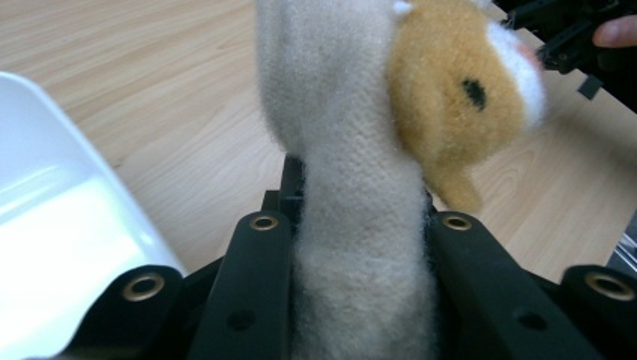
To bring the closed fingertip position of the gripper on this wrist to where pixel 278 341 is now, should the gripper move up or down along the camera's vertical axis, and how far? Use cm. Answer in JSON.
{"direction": "down", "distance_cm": 1.7}

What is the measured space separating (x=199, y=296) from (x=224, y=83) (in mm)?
290

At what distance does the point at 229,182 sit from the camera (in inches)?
10.91

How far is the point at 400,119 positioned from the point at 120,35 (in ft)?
1.179

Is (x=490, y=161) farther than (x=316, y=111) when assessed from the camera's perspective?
Yes

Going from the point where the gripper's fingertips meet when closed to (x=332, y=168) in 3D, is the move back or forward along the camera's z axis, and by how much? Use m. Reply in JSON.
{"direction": "back", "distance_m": 0.038}

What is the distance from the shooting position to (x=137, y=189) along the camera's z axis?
260mm

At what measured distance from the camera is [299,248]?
0.251 ft

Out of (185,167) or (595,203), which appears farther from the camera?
(595,203)

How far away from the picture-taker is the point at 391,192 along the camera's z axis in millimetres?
72

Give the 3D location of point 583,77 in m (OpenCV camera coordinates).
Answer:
(0.365, -0.140, 0.441)

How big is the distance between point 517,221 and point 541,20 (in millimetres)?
197

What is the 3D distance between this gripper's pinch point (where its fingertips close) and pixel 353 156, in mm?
42

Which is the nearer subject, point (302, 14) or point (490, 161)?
point (302, 14)

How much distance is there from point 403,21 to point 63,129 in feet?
0.822

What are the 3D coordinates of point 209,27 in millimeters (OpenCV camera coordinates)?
(-117, -166, 353)

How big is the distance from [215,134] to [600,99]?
0.487m

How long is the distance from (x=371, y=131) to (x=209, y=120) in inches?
10.19

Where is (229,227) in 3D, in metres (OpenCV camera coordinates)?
(-0.070, 0.038, 0.260)

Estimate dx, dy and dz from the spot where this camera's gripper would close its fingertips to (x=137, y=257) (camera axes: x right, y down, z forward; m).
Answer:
(-0.143, 0.051, 0.125)

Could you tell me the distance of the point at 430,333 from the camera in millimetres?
70

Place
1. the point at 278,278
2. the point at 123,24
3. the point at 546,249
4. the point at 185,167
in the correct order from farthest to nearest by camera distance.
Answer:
the point at 123,24 → the point at 546,249 → the point at 185,167 → the point at 278,278

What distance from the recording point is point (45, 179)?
0.246m

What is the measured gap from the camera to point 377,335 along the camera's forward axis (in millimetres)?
68

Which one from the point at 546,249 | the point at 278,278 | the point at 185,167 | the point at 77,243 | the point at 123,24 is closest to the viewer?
the point at 278,278

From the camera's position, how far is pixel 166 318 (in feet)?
0.177

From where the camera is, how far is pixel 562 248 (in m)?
0.310
